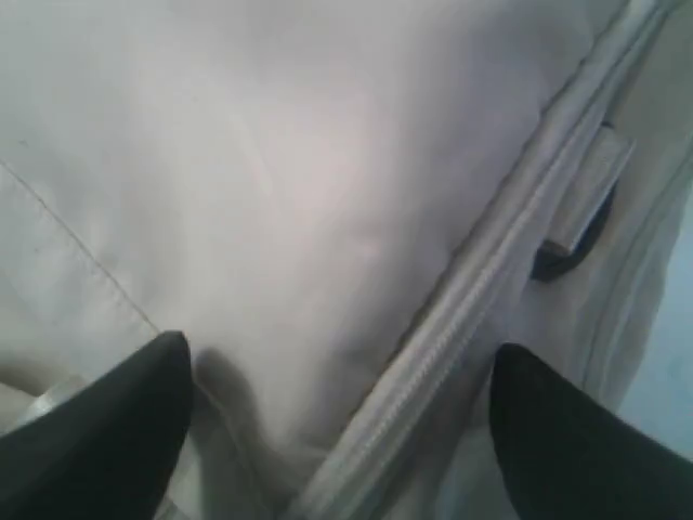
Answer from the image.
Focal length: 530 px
**Is point [193, 413] less than 230 millimetres from the camera? Return a boolean.**
True

**Distance of point [161, 431] from the lens?**
102 millimetres

**How far is point [97, 489] from where the picture was taken?**
77 millimetres

**For the log: distance between point [33, 492] and point [154, 401]?**
36 millimetres

**Along the viewing direction, how far away is point [613, 501]?**
72 millimetres

**Depth reading at point [630, 473]?**
72 millimetres

**For my depth test, please say which of point [33, 492] and point [154, 401] is the farther object.**
Point [154, 401]

